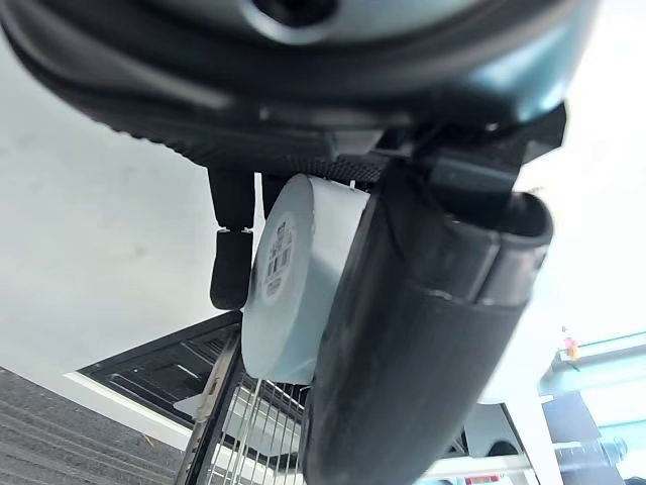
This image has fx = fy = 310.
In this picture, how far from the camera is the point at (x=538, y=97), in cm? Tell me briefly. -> The distance from the camera to the point at (x=538, y=97) is 4.9 cm.
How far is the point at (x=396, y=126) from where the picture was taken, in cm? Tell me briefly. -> The point at (x=396, y=126) has a depth from the camera of 5.1 cm.
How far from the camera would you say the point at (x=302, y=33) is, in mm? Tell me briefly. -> From the lens, the point at (x=302, y=33) is about 41 mm away.
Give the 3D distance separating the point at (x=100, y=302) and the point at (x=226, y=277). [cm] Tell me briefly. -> Measured point to point, the point at (x=100, y=302) and the point at (x=226, y=277) are 31.7 cm apart.
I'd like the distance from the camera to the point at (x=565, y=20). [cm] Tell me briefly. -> Looking through the camera, the point at (x=565, y=20) is about 4.2 cm away.
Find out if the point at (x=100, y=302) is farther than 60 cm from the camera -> no
